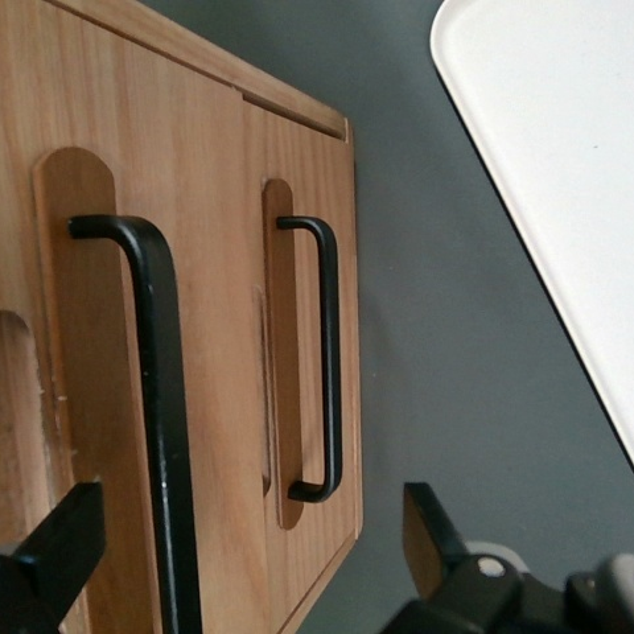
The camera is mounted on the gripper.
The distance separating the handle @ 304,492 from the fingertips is 161 millimetres.
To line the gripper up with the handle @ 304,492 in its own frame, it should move 24 millimetres right and 70 millimetres down.
